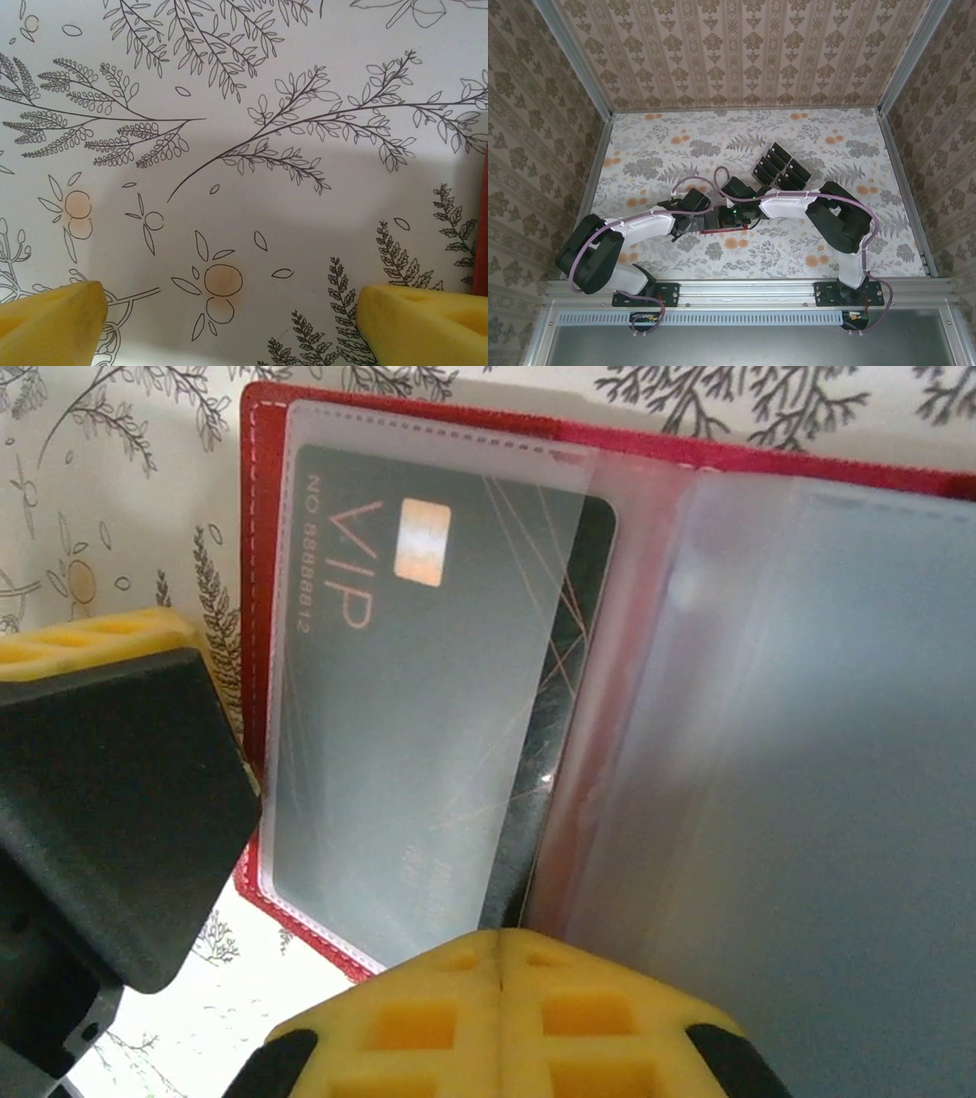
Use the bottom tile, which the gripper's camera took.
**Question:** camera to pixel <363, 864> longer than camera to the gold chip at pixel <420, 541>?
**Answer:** Yes

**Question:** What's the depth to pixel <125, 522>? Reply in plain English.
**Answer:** Pixel <125, 522> sits about 13.8 centimeters away.

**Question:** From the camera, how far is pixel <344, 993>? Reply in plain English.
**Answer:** Approximately 7.1 centimeters.

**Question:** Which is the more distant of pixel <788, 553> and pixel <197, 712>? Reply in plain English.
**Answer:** Looks like pixel <197, 712>.

